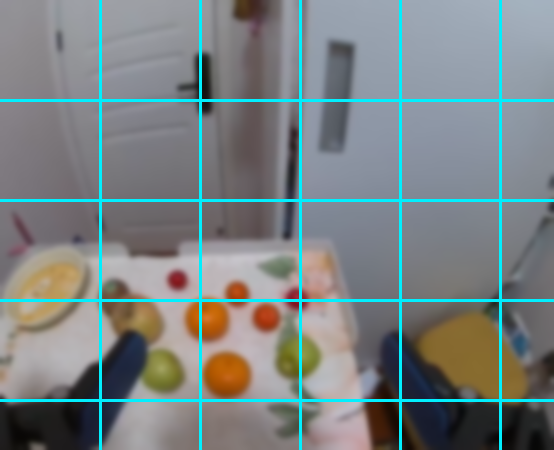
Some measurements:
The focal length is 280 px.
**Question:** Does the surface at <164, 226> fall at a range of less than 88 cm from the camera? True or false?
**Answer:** False.

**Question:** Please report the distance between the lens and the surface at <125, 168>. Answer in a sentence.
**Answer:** Along the camera's viewing axis, the surface at <125, 168> is 122.4 cm out.

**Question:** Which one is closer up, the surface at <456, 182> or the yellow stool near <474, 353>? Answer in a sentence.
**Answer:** Of the surface at <456, 182> and the yellow stool near <474, 353>, the shallower in depth is the surface at <456, 182>.

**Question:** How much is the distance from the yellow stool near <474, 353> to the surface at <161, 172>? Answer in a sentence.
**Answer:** The direct distance between the yellow stool near <474, 353> and the surface at <161, 172> works out to 149.5 cm.

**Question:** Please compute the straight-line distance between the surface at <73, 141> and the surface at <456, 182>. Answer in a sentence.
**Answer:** The straight-line distance between the surface at <73, 141> and the surface at <456, 182> is 155.4 cm.

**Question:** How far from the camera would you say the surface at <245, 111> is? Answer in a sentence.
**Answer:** The surface at <245, 111> is at a depth of 114.1 cm.

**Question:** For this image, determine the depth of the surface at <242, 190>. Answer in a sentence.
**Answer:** The distance from the camera to the surface at <242, 190> is 137.1 cm.

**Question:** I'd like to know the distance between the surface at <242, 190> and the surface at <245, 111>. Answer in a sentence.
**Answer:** Going straight from the surface at <242, 190> to the surface at <245, 111> covers 39.8 cm.

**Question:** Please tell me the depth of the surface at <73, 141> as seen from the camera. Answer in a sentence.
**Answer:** The camera is separated from the surface at <73, 141> by 107.9 cm.

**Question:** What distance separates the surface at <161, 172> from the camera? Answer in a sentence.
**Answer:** The z-distance from the camera to the surface at <161, 172> is 126.7 cm.

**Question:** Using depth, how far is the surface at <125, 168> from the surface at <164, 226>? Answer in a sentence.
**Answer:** The surface at <125, 168> and the surface at <164, 226> are 40.3 cm apart.

